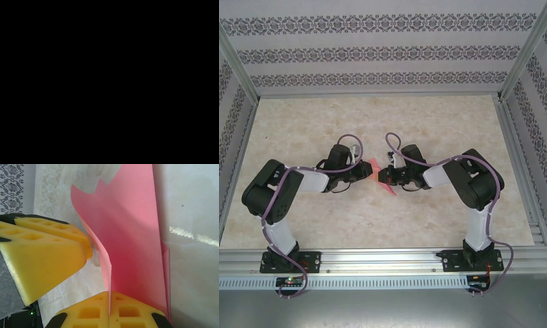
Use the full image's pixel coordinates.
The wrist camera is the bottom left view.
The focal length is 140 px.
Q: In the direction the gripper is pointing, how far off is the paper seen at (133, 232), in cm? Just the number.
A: 1.5
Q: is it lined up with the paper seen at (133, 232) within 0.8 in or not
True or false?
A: False.
